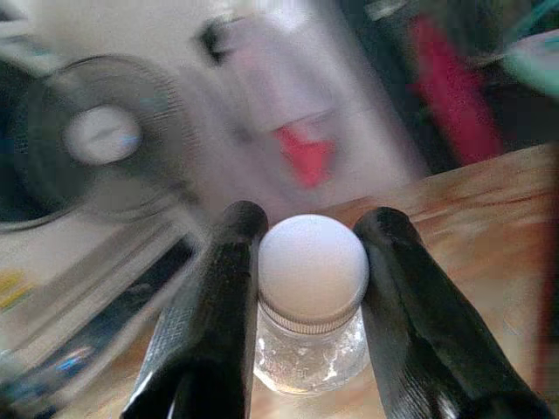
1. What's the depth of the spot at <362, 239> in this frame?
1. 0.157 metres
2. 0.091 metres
2
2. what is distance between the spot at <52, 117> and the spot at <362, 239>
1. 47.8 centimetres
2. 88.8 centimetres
2
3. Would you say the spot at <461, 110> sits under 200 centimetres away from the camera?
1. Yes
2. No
1
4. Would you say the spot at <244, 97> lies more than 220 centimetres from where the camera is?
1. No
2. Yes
1
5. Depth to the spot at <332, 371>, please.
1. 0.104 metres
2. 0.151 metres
1
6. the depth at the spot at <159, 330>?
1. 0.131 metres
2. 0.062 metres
2
